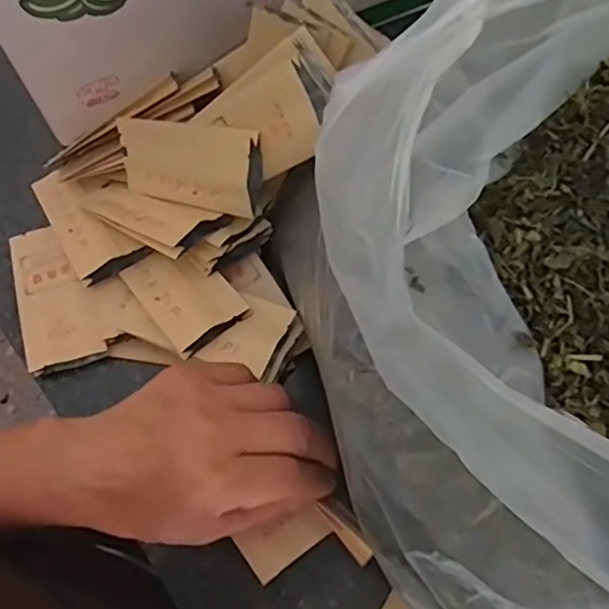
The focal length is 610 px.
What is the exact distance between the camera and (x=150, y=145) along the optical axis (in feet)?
1.304

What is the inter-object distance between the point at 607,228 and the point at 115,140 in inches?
11.94

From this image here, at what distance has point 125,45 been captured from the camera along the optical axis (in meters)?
0.408

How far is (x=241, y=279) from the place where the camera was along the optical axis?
41.2 centimetres

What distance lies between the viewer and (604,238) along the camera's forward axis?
0.261 m

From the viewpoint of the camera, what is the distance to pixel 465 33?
0.839 feet

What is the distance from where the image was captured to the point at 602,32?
0.288 meters

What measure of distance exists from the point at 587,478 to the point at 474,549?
5.7 cm

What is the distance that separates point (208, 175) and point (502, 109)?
170 mm

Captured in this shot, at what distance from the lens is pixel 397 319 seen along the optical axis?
241 mm

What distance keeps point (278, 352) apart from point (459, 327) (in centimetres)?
13.5

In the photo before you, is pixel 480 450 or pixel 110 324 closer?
pixel 480 450

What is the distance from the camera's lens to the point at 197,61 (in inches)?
17.50

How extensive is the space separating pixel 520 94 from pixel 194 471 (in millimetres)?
226

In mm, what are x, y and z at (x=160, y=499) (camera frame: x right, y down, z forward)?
(-66, 89, 277)

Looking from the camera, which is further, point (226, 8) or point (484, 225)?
point (226, 8)

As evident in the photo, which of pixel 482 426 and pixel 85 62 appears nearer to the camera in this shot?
pixel 482 426

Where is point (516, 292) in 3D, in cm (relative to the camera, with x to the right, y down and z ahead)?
(8.6, -0.5, 25.9)

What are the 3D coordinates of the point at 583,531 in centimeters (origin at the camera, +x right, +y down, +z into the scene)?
(9.4, 7.7, 22.1)

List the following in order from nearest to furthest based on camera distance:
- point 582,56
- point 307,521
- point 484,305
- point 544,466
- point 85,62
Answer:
point 544,466 < point 484,305 < point 582,56 < point 307,521 < point 85,62

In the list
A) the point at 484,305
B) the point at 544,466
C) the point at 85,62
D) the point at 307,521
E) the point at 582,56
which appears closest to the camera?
the point at 544,466

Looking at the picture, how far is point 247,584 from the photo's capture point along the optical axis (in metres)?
0.365

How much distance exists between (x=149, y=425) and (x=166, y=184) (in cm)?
17.6
